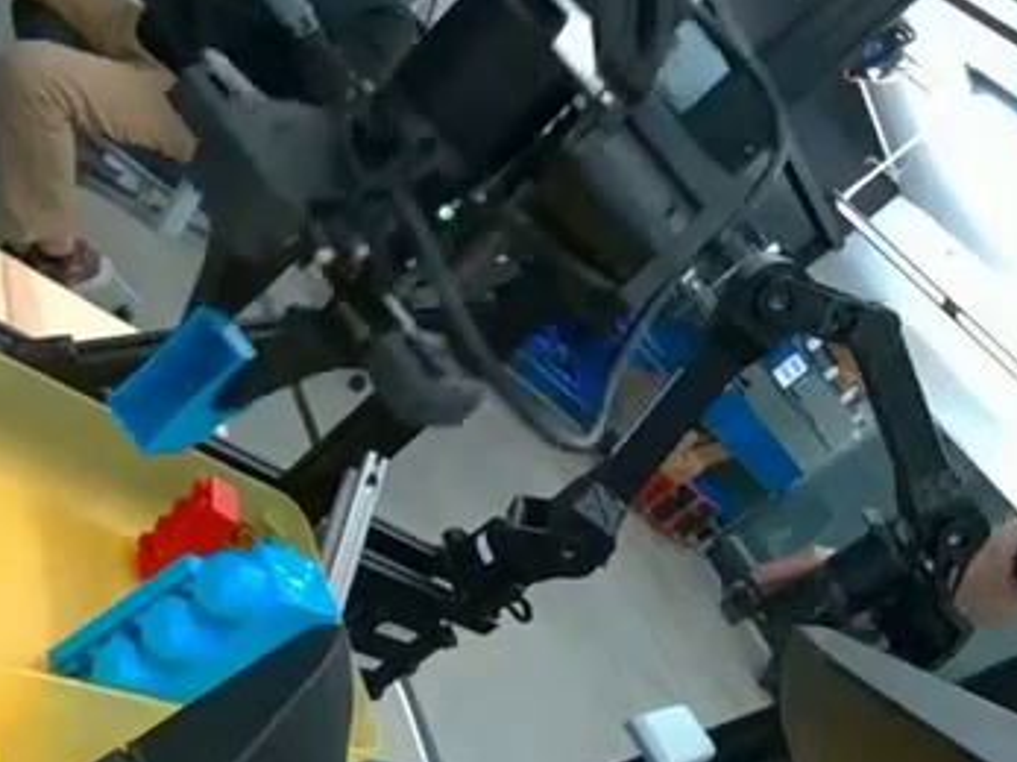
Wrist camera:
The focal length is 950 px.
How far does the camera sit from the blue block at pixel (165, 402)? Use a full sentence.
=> The distance from the camera to the blue block at pixel (165, 402) is 41.7 cm.
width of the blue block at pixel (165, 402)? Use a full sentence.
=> Measured across, the blue block at pixel (165, 402) comes to 3.9 cm.
